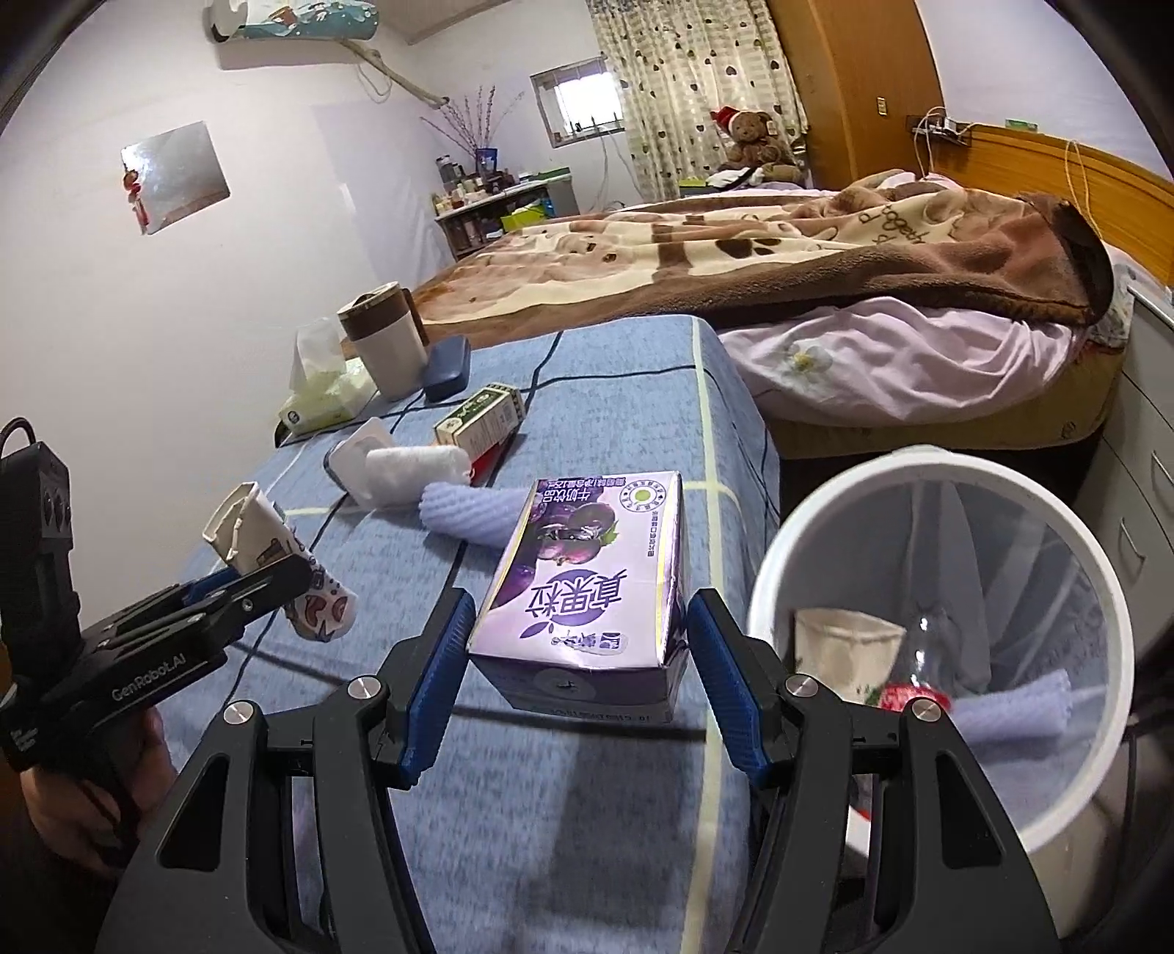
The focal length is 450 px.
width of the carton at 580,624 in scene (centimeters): 5.1
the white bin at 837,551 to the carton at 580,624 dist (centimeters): 20.4
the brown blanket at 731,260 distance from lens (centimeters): 79.0
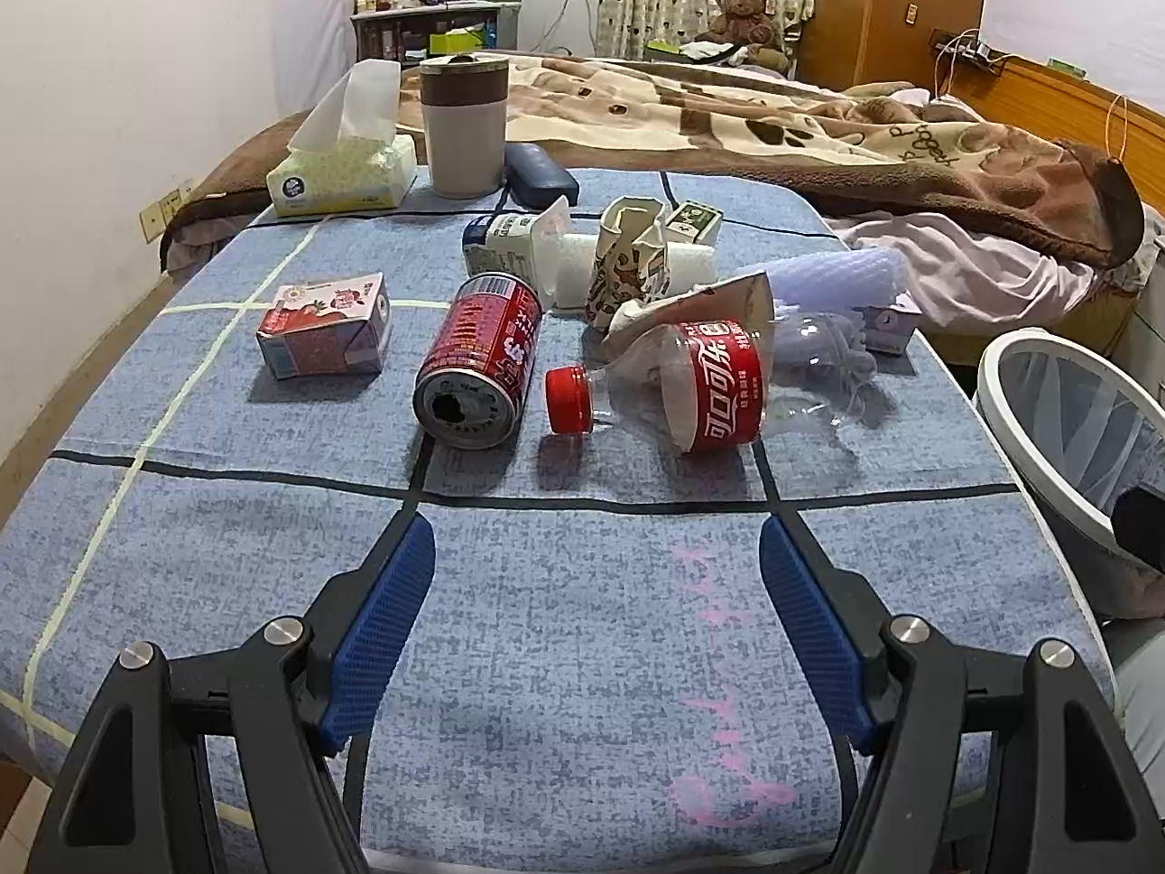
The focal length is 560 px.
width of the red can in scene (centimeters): 4.7
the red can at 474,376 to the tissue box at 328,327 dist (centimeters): 10.3
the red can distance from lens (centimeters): 23.2
